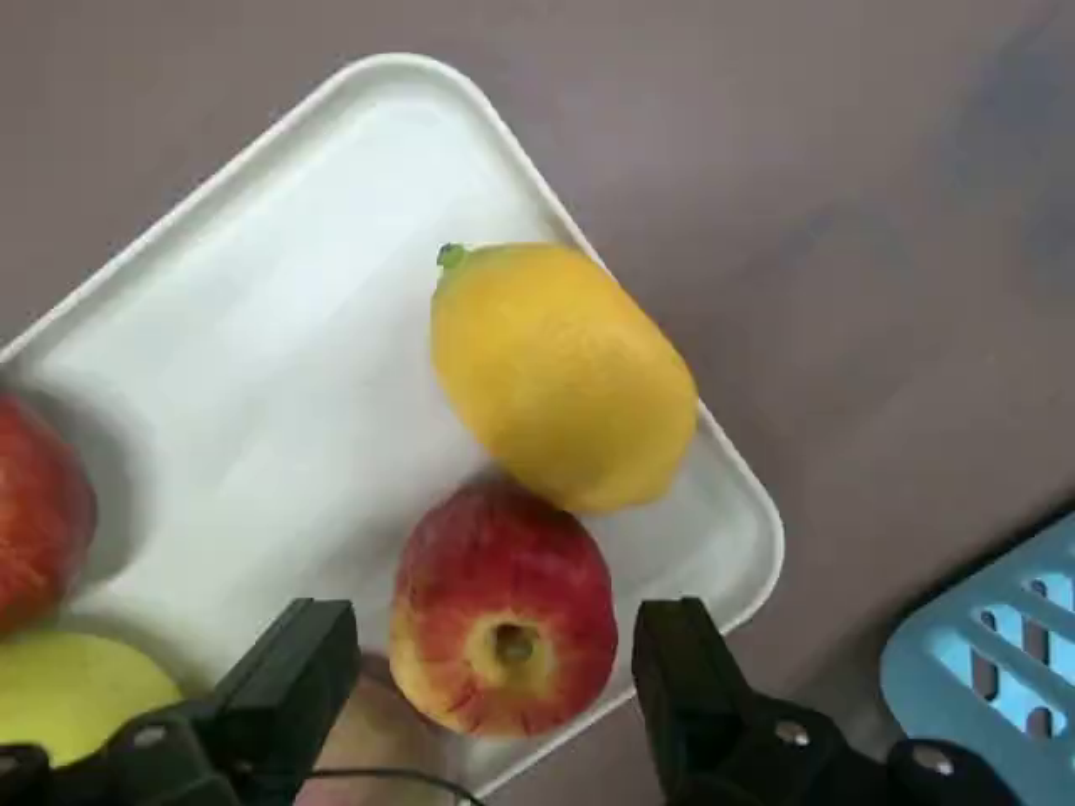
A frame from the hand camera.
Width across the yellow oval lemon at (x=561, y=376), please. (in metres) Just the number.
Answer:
0.055
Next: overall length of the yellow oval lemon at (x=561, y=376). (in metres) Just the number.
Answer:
0.096
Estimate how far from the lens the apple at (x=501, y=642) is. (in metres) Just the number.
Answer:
0.183
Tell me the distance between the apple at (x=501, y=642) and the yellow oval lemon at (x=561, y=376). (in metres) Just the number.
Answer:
0.079
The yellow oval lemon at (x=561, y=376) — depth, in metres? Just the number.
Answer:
0.161
